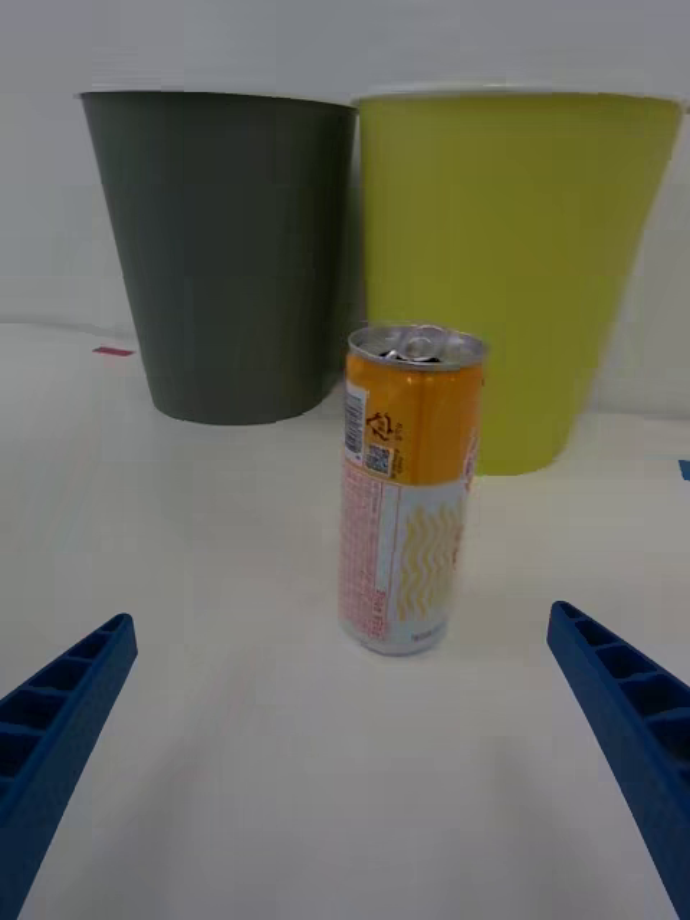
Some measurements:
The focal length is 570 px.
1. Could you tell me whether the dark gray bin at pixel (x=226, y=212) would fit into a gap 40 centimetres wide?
yes
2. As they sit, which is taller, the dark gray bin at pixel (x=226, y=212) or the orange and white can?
the dark gray bin
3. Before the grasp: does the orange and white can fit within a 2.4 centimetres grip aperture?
no
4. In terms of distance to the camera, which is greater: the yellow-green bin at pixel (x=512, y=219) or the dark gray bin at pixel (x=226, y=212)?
the dark gray bin
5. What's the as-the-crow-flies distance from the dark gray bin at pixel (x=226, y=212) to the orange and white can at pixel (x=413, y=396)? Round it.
roughly 24 centimetres
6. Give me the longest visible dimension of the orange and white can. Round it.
roughly 14 centimetres
